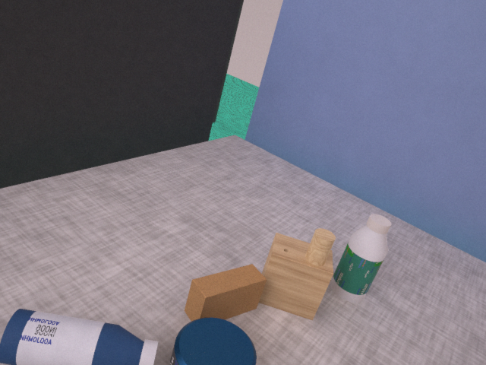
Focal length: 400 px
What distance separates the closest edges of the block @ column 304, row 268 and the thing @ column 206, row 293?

Roughly 0.7 centimeters.

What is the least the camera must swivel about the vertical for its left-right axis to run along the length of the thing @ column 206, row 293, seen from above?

Roughly 35°.

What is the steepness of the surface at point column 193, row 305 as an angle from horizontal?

Roughly 90°.

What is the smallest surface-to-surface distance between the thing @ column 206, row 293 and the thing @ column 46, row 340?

Roughly 6.4 centimeters.

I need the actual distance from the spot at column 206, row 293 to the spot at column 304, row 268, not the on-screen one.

Roughly 12.7 centimeters.

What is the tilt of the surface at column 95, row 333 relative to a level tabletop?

Roughly 7°.

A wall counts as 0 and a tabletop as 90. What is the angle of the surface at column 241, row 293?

Roughly 0°.

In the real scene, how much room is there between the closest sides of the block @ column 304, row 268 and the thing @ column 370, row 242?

Roughly 3.7 centimeters.

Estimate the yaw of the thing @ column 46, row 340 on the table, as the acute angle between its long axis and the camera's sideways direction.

Roughly 1°.

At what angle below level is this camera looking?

Roughly 26°.

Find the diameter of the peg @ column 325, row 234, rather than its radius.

Roughly 2.6 centimeters.

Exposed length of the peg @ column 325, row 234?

Roughly 3.9 centimeters.

